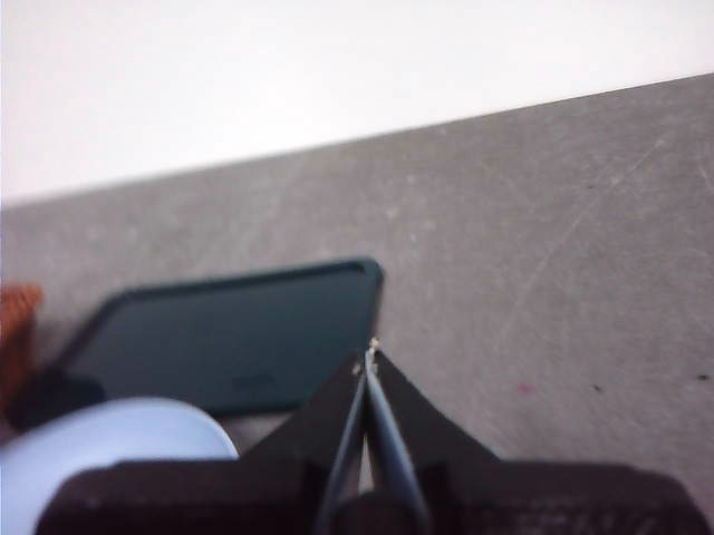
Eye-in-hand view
the dark tray @ 234,333 to the spot at pixel 212,186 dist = 0.404 metres
depth gap the spot at pixel 327,229 vs the dark tray @ 234,333 = 0.139 metres
point-to-point distance the spot at pixel 445,404–the spot at pixel 260,149 = 0.607 metres
sensor-to-spot at pixel 573,297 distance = 0.346 metres
